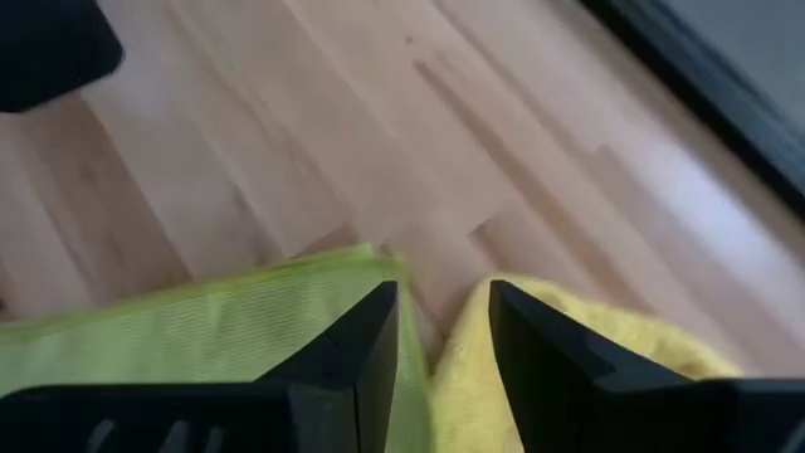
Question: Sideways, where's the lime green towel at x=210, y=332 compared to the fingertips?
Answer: left by 0.108 m

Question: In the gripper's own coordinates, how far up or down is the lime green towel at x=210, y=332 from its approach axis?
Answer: down by 0.063 m

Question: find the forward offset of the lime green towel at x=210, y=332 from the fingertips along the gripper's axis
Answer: about 0.073 m

